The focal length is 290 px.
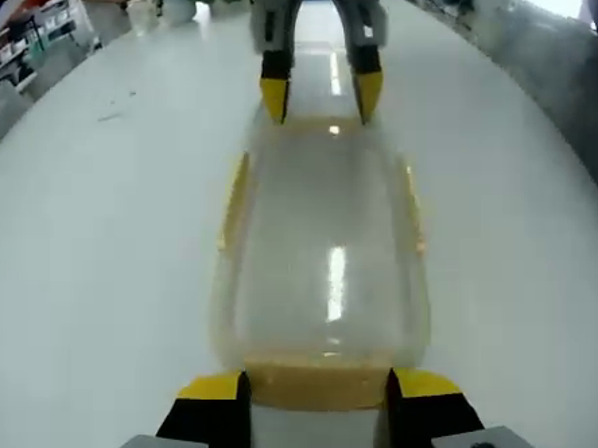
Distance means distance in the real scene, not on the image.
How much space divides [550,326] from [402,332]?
4.16 inches

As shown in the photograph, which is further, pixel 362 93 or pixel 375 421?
pixel 362 93

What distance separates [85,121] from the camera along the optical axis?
0.318m

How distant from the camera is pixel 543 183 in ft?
0.612

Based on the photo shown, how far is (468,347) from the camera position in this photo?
0.393 feet

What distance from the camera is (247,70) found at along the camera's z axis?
1.077 ft

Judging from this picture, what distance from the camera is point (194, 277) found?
156mm

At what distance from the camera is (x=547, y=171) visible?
19.6 cm

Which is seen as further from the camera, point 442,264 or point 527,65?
point 527,65

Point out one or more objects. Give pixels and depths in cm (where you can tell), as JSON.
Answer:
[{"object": "clear plastic container", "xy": [322, 252]}, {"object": "white round table", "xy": [80, 252], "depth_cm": 17.5}]

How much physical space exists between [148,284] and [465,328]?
184mm

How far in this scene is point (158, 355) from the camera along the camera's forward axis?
0.129 metres

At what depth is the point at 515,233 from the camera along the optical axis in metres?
0.159

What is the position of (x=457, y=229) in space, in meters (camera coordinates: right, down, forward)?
(0.102, 0.003, 0.164)

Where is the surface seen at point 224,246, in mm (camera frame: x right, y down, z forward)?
(-44, 13, 164)

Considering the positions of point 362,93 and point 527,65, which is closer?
point 362,93

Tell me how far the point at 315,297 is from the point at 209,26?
0.729m

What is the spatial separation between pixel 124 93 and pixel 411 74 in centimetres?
41.6
